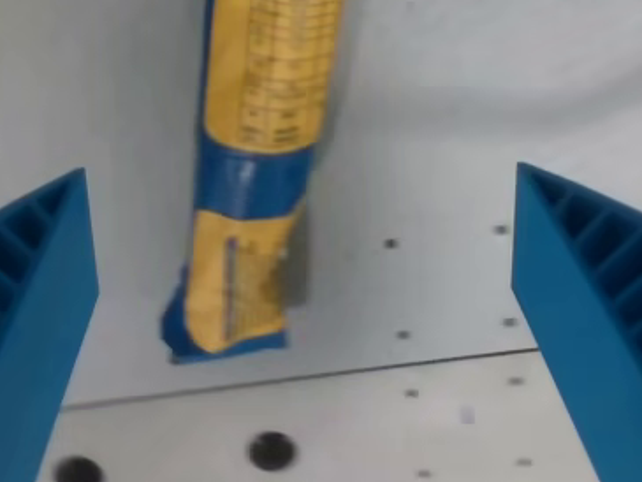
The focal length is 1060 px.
[request] Need to know if point (41, 92) is further from the camera than point (118, 356).
1. No
2. Yes
[reply] 1.
[request] Need to know if point (322, 92) is further from the camera than point (203, 467).
1. No
2. Yes
[reply] 1.
[request] Give the depth of point (87, 29) relative to the camera.
1. 54 centimeters
2. 31 centimeters
[reply] 2.
[request] From where this photo was taken, how far away is point (641, 95)?
1. 103 centimeters
2. 18 centimeters
3. 58 centimeters
4. 32 centimeters
[reply] 4.
[request] Range to point (210, 37)?
1. 29 centimeters
2. 40 centimeters
[reply] 1.
